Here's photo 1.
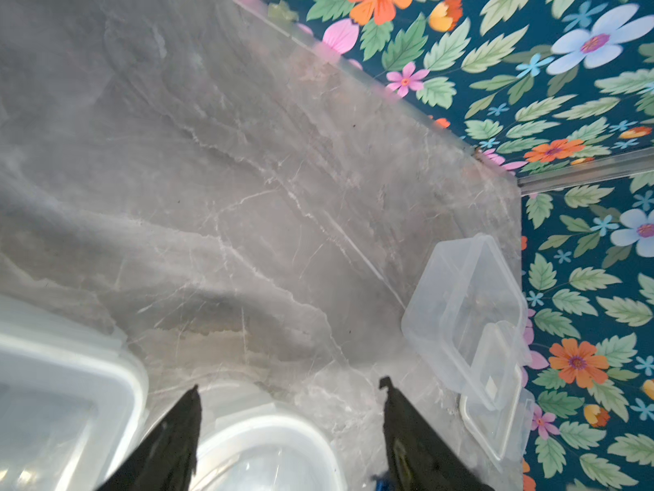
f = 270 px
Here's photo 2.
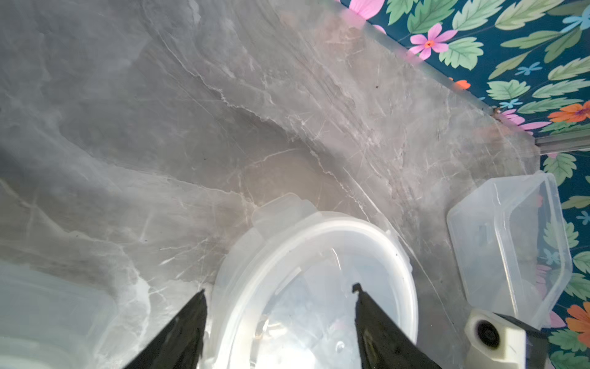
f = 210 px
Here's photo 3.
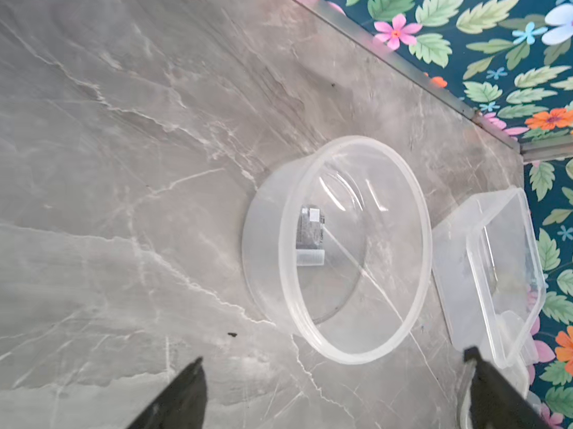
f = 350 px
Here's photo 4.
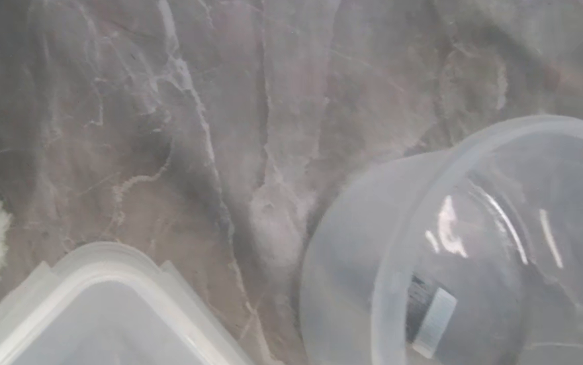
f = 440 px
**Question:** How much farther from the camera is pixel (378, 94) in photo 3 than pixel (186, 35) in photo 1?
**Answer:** 14.6 cm

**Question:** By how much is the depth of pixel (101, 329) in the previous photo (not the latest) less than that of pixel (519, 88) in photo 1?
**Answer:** 20.4 cm

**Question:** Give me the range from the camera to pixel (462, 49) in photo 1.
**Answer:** about 37.4 cm

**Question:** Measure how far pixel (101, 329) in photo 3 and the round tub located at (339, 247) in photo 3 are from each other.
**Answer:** about 19.7 cm

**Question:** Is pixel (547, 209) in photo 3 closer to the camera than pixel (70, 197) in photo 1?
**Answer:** nope

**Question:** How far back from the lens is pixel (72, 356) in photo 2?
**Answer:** about 14.5 cm

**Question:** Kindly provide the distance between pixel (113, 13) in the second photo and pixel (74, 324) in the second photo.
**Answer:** about 22.4 cm

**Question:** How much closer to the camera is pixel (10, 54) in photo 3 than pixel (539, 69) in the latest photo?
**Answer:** 12.1 cm

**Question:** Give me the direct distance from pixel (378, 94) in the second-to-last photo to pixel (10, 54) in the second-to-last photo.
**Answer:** about 31.2 cm

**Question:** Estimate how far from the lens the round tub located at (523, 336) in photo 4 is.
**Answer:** about 31.4 cm

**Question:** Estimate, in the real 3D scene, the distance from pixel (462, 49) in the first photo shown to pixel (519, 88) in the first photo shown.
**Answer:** about 12.9 cm

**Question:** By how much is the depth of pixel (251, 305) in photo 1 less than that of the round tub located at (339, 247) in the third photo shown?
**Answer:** 8.6 cm

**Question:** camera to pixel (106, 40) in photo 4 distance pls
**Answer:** about 21.0 cm

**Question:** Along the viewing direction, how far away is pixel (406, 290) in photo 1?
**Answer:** about 40.3 cm

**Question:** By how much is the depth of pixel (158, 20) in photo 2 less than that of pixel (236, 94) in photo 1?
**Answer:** 8.7 cm

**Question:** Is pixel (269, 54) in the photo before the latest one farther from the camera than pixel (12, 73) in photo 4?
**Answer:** yep

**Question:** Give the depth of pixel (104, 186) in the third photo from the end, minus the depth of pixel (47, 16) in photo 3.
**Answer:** -6.7 cm

